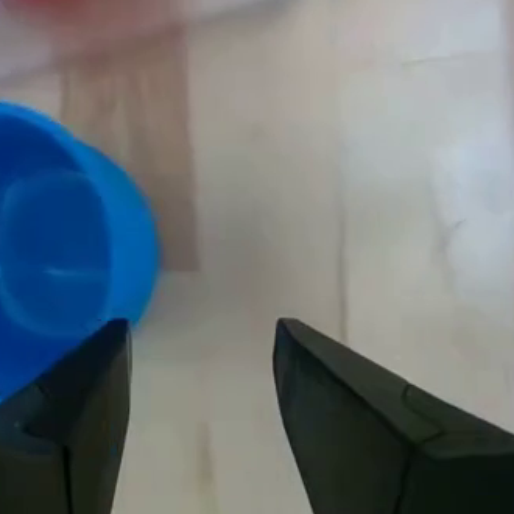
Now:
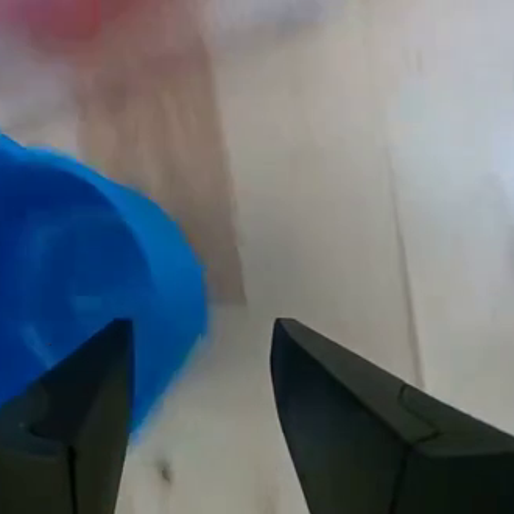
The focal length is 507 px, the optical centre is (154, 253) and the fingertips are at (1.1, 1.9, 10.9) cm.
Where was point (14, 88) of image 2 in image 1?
[0, 48]
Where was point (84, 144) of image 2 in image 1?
[61, 107]
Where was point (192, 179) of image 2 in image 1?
[157, 149]
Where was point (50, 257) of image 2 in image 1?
[20, 209]
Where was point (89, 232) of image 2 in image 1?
[57, 193]
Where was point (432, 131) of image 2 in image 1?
[377, 123]
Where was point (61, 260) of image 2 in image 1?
[30, 213]
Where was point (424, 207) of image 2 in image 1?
[365, 194]
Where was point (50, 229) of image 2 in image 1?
[22, 186]
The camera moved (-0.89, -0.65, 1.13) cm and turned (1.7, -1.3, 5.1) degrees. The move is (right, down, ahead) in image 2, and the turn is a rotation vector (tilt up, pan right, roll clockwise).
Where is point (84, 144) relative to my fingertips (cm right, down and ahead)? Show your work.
Same point in image 1: (61, 107)
Lens distortion: small
Corrected for the turn = (61, 107) rotated by (-1.7, 1.3, -5.1) degrees = (62, 132)
Disparity in x = 62 - 84 = -22 px
Pixels from centre = 62 - 154 = -92 px
Depth = (focal length * move right - pixels from centre * move ahead) / disparity = (507 * (-0.89) - (-92) * 1.13) / (-22) = (-451.23 - (-103.96)) / (-22) = -347.27 / (-22) = 15.8 cm
Right of the camera = (x - centre x) * depth / focal length = (84 - 154) * 15.8 / 507 = -2.2 cm
Down from the camera = (y - centre y) * depth / focal length = (144 - 253) * 15.8 / 507 = -3.4 cm
From the fingertips = (right, down, depth) - fingertips = (-2.2, -3.4, 15.8) - (1.1, 1.9, 10.9) = (-3.3, -5.3, 4.9) cm
Would closing now pinch that exact spot? no
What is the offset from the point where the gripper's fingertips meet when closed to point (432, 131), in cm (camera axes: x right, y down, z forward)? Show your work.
Same point in image 1: (377, 123)
Lens distortion: small
Corrected for the turn = (377, 123) rotated by (-1.7, 1.3, -5.1) degrees = (377, 118)
Disparity in x = 377 - 432 = -55 px
Pixels from centre = 377 - 154 = 223 px
Depth = (focal length * move right - pixels from centre * move ahead) / disparity = (507 * (-0.89) - 223 * 1.13) / (-55) = (-451.23 - 251.99) / (-55) = -703.22 / (-55) = 12.8 cm
Right of the camera = (x - centre x) * depth / focal length = (432 - 154) * 12.8 / 507 = 7.0 cm
Down from the camera = (y - centre y) * depth / focal length = (131 - 253) * 12.8 / 507 = -3.1 cm
From the fingertips = (right, down, depth) - fingertips = (7.0, -3.1, 12.8) - (1.1, 1.9, 10.9) = (5.9, -5.0, 1.9) cm
Would closing now pinch that exact spot? no
